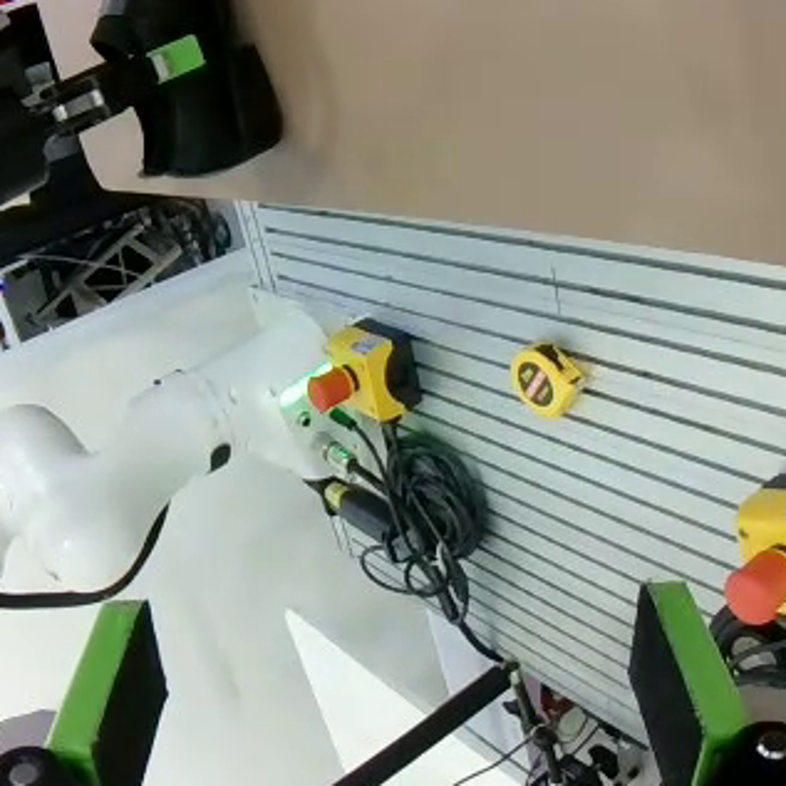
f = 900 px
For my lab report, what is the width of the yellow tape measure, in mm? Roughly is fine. 61 millimetres
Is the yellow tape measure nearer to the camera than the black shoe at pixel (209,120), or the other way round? The black shoe
